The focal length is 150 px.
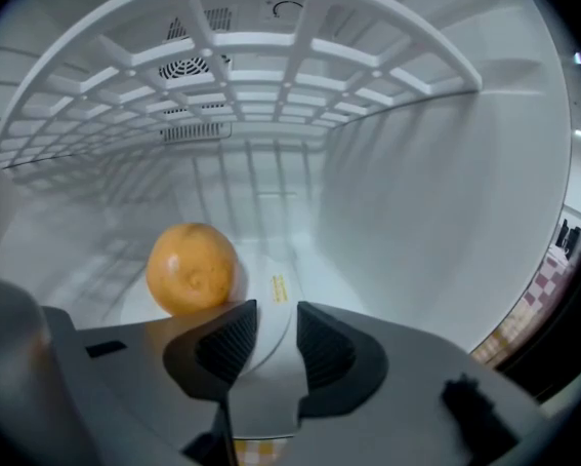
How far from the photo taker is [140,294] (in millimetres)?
116

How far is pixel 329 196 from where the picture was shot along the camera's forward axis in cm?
18.0

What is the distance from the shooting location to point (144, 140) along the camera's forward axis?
0.132 m

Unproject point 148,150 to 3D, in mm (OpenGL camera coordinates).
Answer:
(-186, 107, -139)

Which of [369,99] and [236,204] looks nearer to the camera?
[369,99]

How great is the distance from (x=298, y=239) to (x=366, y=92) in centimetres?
18.9

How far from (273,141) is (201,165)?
0.312 ft

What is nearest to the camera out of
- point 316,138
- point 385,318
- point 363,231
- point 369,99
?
point 369,99

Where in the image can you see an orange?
(192, 268)

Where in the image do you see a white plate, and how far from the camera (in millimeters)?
(277, 292), 150 millimeters

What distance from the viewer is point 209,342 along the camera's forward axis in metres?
0.057

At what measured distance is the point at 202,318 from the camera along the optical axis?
0.073 metres

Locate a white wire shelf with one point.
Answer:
(257, 65)

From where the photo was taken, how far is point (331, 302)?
138 mm

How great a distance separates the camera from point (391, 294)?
0.313 feet

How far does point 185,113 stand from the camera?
0.292ft

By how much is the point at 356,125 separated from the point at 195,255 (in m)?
0.162

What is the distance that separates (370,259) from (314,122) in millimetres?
143

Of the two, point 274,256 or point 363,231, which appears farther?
point 274,256

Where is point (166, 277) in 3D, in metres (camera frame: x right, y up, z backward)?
(-0.074, -0.028, -0.076)
